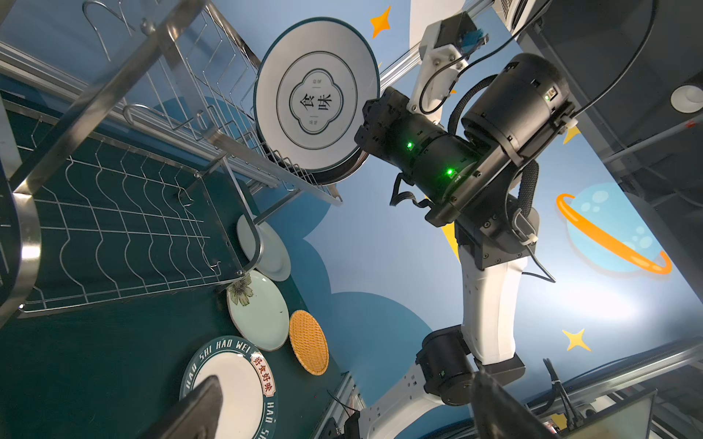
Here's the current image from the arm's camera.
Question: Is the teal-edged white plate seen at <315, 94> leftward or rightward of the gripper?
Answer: left

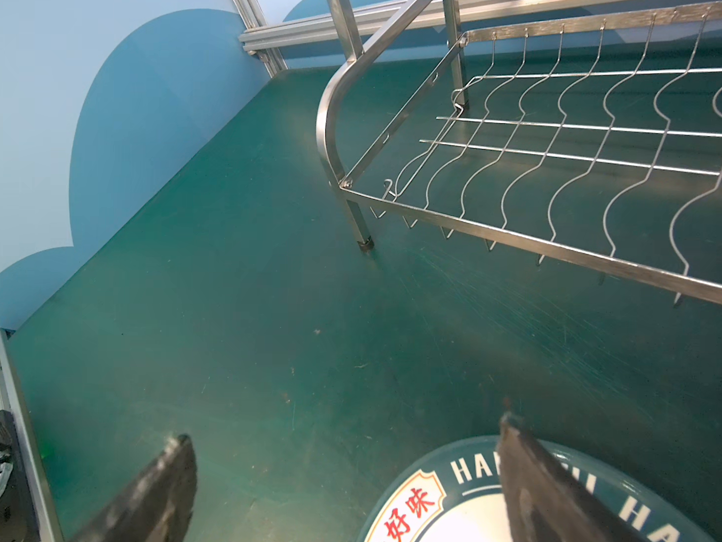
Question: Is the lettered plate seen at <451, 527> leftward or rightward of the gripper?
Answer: right

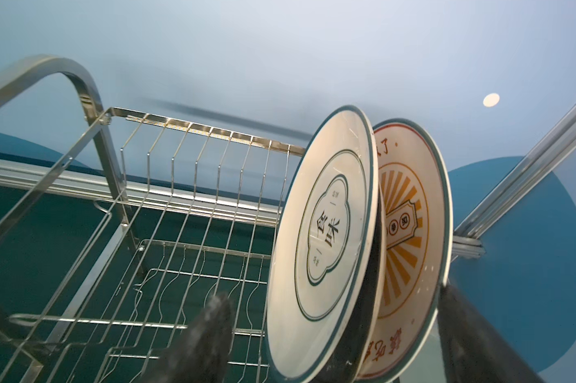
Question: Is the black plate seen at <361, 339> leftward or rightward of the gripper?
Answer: right

